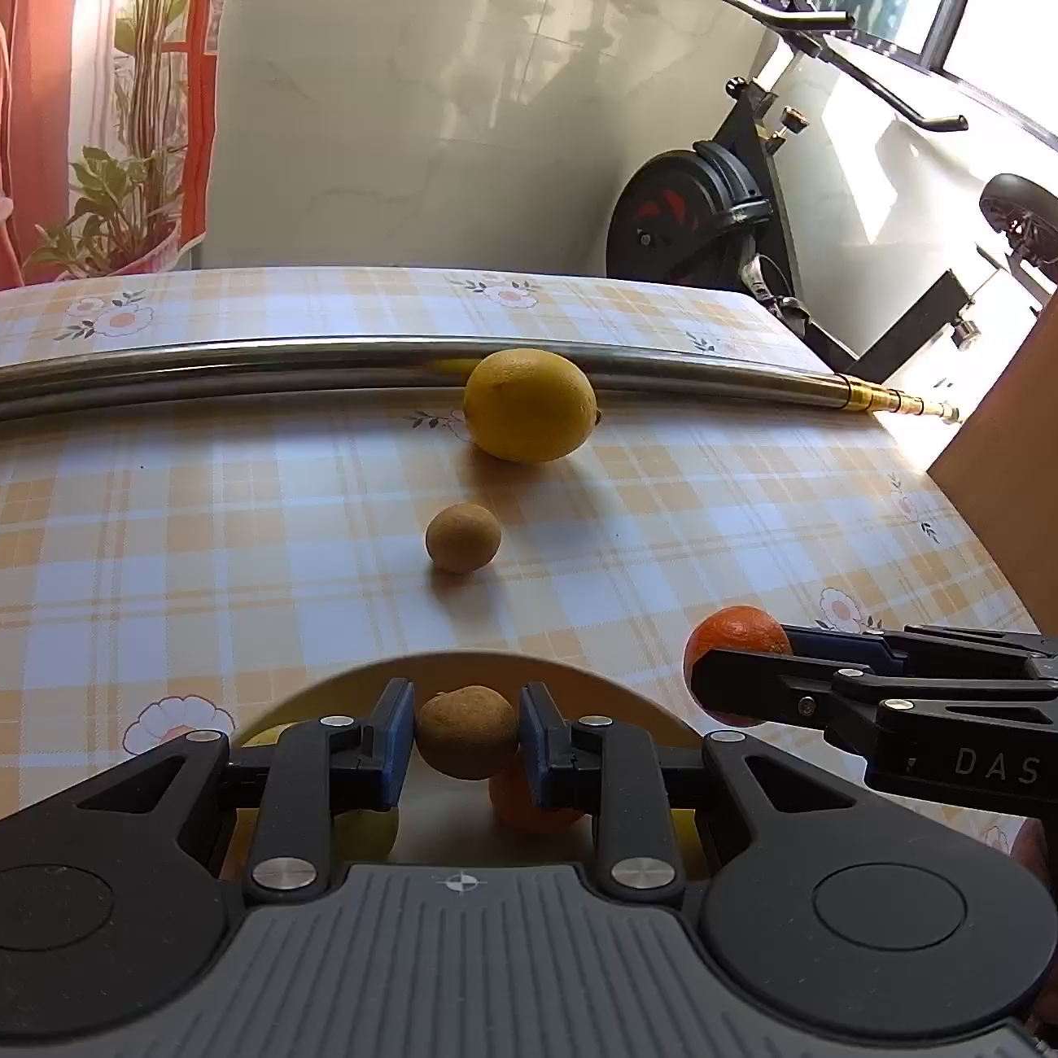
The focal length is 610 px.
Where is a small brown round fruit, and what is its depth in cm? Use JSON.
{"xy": [467, 732], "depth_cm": 12.8}
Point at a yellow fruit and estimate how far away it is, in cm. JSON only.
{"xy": [531, 405], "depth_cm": 25.9}
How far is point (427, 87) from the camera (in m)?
1.03
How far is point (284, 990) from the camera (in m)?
0.04
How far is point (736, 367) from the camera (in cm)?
36.7
